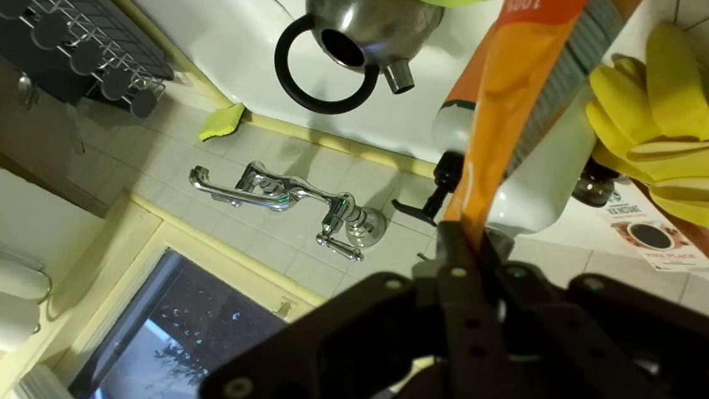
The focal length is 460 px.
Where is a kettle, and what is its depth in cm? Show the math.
Position in the image: (370, 24)
Edge pixels: (299, 18), (411, 76)
Apparent span = √((411 - 299)² + (76 - 18)²) = 126 px
Actual span ≈ 17.4 cm
Distance = focal length · actual span / apparent span = 460 · 17.4 / 126 = 63.5 cm
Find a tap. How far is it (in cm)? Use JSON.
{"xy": [286, 189], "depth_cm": 76.2}
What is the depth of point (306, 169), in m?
0.904
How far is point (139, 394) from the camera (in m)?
0.979
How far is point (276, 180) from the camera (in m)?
0.783
